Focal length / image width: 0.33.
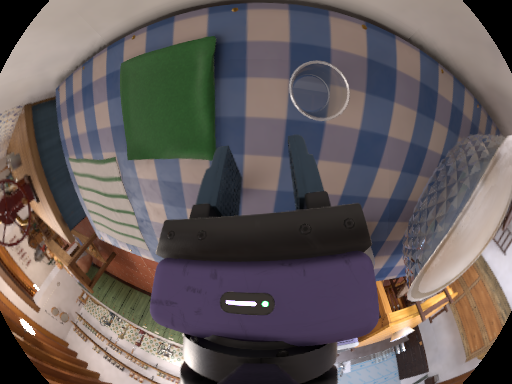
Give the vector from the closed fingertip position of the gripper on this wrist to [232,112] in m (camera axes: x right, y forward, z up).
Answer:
(-0.039, 0.100, 0.091)

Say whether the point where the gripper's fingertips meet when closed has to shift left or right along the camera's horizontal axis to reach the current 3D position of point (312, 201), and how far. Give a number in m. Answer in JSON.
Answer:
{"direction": "right", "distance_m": 0.021}

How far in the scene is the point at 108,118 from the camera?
24.0 centimetres

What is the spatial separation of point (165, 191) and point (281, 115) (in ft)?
0.857

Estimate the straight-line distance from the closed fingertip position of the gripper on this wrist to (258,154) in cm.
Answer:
13.2

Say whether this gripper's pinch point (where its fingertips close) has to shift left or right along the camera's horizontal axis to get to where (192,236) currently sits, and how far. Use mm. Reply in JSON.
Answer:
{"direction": "left", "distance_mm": 33}

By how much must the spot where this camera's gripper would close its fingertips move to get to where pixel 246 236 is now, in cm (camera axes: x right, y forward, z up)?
(-0.9, -6.4, -4.3)

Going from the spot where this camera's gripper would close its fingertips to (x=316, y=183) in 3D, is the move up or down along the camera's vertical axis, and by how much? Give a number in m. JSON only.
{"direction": "down", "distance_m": 0.021}

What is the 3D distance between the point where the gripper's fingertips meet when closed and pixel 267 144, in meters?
0.128

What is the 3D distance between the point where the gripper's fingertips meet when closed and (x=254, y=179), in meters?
0.150

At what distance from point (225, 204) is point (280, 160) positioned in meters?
0.178

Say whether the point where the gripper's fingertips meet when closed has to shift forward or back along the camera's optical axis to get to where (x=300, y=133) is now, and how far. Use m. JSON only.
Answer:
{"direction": "forward", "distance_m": 0.105}

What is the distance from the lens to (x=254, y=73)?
19.7 cm

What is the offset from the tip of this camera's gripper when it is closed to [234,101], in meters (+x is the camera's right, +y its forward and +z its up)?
(-0.036, 0.091, 0.105)

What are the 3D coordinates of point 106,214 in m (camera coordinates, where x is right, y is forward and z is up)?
(-0.474, 0.389, -0.071)

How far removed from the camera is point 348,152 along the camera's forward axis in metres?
0.237

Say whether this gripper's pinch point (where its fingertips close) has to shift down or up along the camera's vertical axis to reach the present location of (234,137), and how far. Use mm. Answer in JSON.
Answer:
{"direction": "up", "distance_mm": 57}

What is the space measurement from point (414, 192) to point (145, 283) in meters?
3.686

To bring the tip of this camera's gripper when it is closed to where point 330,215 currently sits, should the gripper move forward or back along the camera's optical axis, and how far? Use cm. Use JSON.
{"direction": "back", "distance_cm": 6.6}

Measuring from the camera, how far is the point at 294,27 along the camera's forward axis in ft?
0.502
